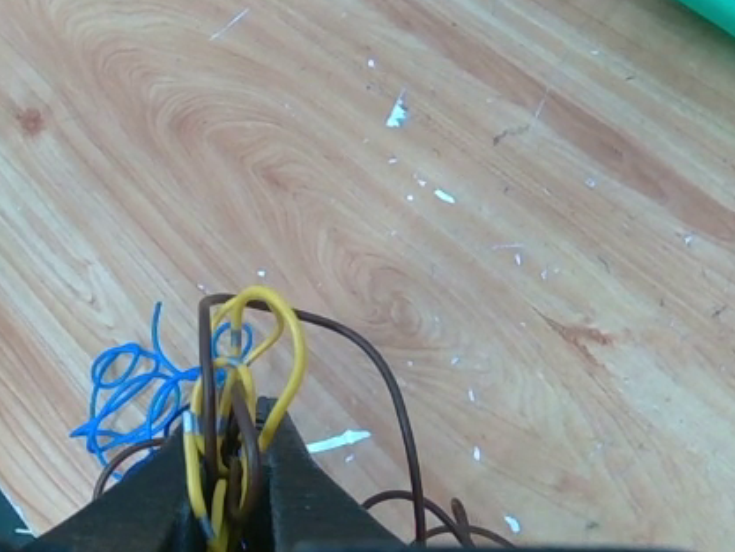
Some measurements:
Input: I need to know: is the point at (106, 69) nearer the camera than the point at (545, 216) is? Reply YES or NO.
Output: NO.
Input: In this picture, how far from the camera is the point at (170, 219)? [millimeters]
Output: 321 millimetres.
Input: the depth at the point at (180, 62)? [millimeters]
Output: 346 millimetres.
